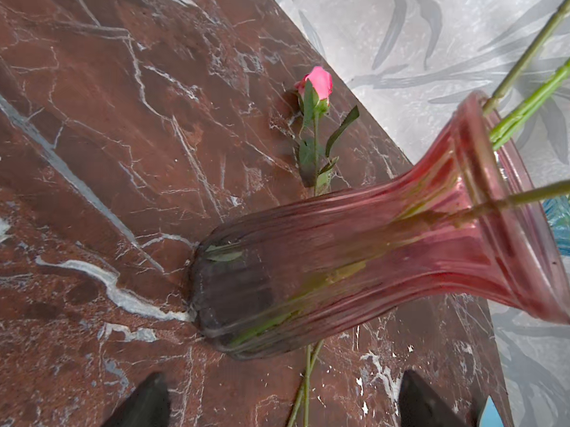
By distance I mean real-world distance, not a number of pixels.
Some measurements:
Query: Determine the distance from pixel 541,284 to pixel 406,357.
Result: 38.8 centimeters or so.
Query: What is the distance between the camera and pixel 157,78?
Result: Around 29.6 centimeters.
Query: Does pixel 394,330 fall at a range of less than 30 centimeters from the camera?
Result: no
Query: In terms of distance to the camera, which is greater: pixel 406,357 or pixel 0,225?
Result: It would be pixel 406,357.
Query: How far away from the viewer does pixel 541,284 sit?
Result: That's 10.8 centimeters.
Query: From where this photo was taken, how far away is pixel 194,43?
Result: Maybe 34.5 centimeters.
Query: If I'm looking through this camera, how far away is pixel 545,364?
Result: Around 72.9 centimeters.
